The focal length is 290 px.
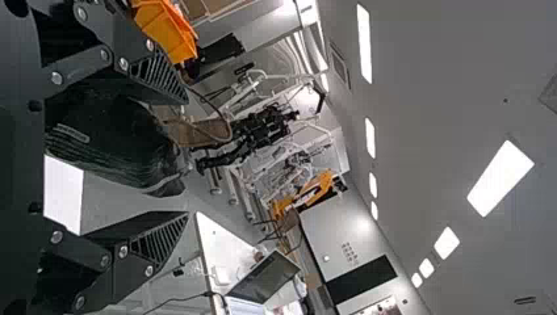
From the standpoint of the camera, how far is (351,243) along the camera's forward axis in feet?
26.661

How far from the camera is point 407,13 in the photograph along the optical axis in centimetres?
287.9

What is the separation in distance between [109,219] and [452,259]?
5.079 metres

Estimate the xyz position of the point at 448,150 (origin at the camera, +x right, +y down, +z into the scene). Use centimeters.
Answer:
(193.2, -6.9, 330.8)

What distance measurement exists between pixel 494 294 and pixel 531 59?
346.8 centimetres

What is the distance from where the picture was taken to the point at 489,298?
13.328ft

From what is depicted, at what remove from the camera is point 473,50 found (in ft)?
7.455

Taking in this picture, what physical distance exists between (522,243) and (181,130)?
334.8cm

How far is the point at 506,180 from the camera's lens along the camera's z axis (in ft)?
8.092

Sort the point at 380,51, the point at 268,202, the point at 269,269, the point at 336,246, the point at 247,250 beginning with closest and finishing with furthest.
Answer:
1. the point at 269,269
2. the point at 247,250
3. the point at 380,51
4. the point at 268,202
5. the point at 336,246

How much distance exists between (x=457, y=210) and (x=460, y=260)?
47.87 inches

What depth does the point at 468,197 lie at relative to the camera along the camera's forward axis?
3227mm

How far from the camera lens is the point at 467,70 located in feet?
7.987

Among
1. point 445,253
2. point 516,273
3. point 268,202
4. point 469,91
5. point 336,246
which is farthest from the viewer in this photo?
point 336,246

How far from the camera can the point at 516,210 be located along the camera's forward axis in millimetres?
2656

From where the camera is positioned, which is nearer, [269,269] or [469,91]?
[269,269]

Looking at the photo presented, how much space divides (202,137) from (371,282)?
7644 millimetres

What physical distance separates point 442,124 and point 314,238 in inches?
231.18

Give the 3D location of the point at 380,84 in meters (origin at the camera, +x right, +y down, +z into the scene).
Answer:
(1.471, -1.085, 4.304)

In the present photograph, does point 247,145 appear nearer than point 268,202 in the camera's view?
Yes

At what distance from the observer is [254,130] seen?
127.45 inches

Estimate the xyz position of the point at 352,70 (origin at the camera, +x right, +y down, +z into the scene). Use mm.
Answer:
(1259, -1557, 5145)

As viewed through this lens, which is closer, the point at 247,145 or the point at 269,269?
the point at 269,269
